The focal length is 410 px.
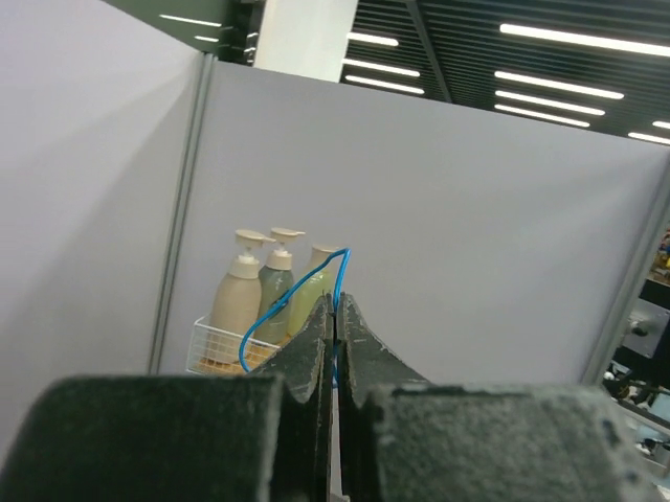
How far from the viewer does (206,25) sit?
400.1 cm

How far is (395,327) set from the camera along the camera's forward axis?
3.011 feet

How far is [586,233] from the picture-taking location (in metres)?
0.771

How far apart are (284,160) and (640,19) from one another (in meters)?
3.148

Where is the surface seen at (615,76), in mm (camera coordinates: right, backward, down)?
(2259, -3353, -1448)

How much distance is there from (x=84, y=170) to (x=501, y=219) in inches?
32.89

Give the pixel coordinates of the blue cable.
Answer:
(276,306)

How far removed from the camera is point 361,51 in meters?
4.347

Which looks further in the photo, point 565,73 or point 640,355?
point 565,73

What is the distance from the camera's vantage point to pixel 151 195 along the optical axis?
98.6 centimetres

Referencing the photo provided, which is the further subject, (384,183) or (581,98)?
(581,98)

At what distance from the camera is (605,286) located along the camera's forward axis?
770mm

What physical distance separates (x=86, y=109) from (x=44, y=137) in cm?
9.7

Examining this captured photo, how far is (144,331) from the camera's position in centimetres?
110.7

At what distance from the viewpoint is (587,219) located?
0.768 m

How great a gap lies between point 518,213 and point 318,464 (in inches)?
32.65

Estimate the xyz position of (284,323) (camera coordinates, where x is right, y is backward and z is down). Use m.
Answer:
(-0.103, -0.736, 0.129)

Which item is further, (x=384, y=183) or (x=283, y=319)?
(x=384, y=183)
